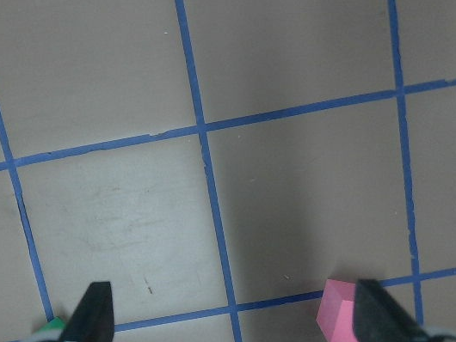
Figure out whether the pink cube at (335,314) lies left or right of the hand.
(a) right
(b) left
(a) right
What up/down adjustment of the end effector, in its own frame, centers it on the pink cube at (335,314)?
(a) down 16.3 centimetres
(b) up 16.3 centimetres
(a) down 16.3 centimetres
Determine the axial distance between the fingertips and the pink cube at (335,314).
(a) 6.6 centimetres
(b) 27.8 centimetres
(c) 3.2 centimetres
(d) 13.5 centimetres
(b) 27.8 centimetres
